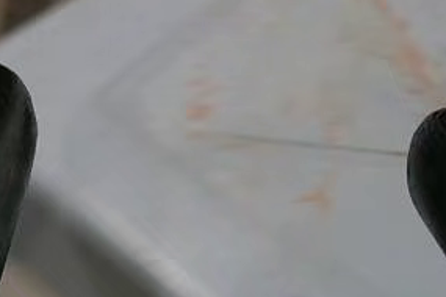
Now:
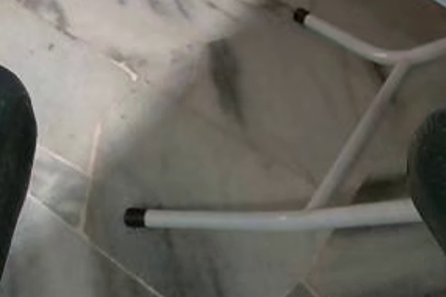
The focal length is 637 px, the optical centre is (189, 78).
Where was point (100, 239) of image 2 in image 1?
out of view
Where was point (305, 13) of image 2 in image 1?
hidden
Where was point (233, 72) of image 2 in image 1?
hidden
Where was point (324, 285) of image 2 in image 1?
out of view
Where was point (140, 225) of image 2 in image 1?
out of view
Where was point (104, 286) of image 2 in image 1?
out of view
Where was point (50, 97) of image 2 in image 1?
out of view
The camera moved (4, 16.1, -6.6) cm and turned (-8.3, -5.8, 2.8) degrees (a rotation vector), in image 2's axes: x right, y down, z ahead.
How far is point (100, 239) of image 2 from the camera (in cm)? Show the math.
Match in image 1: out of view, so can't triangulate
Depth by eye ≈ 84.6 cm
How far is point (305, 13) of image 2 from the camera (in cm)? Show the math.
Match in image 1: hidden, so can't triangulate
Depth by eye ≈ 110.1 cm
